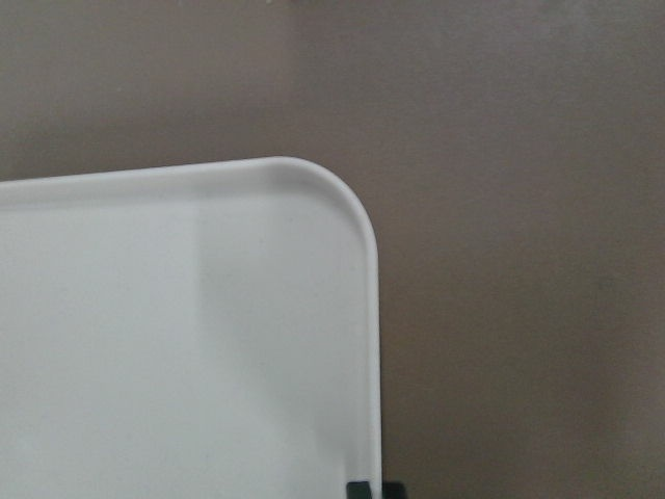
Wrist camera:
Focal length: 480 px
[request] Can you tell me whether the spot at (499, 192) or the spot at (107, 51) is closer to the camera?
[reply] The spot at (499, 192)
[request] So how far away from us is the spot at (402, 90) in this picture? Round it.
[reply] 22 cm
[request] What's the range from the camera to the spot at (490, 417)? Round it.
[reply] 21 cm
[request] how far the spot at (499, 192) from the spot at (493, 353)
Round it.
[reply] 7 cm
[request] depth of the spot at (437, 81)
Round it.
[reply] 21 cm
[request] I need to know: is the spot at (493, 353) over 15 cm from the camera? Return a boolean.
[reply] True
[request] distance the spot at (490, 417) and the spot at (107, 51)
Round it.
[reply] 27 cm
